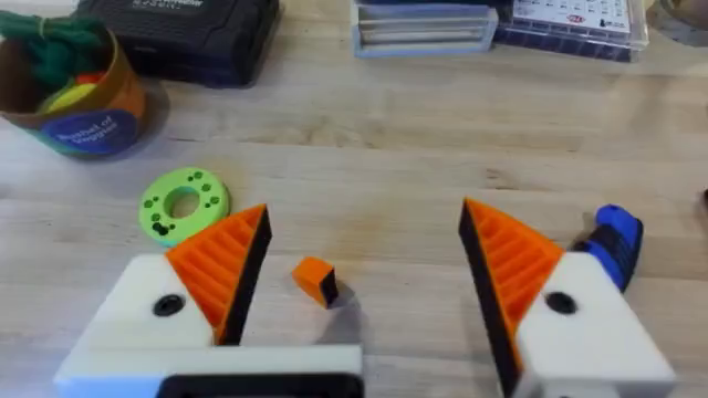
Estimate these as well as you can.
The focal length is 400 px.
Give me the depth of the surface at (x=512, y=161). 46.6 cm
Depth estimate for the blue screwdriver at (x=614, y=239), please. 38.2 cm
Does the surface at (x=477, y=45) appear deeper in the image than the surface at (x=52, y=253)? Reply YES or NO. YES
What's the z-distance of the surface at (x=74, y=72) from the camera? 43.9 cm
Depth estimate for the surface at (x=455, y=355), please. 37.2 cm
